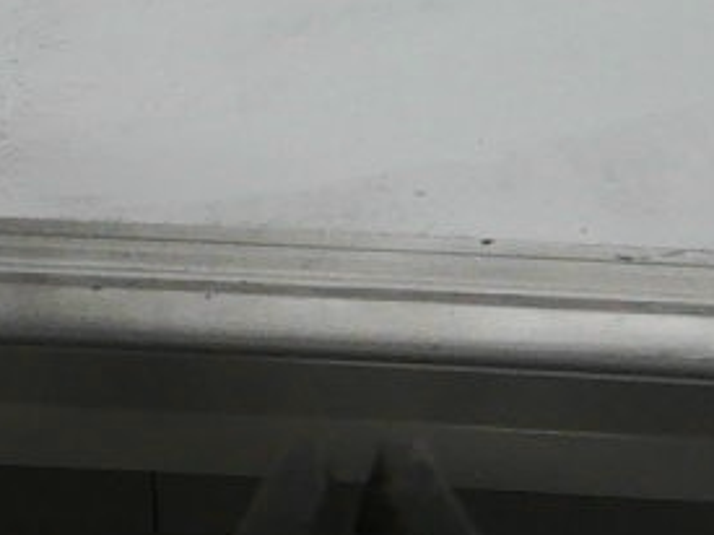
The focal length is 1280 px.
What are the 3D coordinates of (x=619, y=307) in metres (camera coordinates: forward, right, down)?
(0.206, 0.042, 0.006)

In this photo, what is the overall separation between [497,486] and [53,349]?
0.244 feet

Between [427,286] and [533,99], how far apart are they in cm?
3.5

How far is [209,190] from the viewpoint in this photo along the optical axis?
20.9 cm

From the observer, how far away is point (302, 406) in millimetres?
204

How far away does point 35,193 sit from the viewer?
0.209m

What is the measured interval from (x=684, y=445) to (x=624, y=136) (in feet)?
0.162

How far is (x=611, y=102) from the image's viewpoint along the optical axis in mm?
207

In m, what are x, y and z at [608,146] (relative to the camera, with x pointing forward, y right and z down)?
(0.207, 0.041, -0.020)

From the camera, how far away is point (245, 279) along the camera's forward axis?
20.8 centimetres

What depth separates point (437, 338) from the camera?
0.206 m

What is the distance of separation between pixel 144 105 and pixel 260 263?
1.28 inches

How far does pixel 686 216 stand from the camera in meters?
0.207

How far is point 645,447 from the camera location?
0.202 m

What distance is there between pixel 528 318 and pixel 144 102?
7.2cm

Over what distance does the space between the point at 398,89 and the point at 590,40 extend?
0.107ft

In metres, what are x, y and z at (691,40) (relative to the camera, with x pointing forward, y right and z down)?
(0.207, 0.055, -0.037)

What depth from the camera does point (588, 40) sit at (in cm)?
20.8
